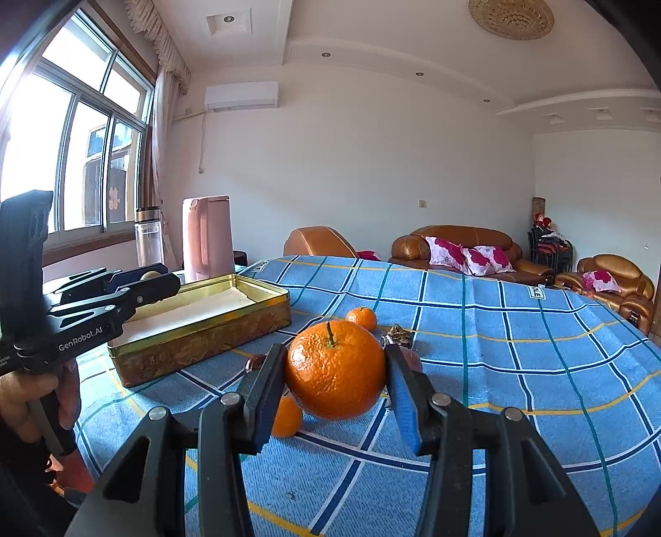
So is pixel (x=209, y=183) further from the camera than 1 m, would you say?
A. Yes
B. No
A
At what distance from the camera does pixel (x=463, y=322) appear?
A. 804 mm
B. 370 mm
B
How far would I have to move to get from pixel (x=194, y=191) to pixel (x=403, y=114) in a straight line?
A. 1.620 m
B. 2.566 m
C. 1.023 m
B
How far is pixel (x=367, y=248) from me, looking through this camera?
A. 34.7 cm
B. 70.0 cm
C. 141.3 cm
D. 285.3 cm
D
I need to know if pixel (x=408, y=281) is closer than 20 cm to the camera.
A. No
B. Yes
A
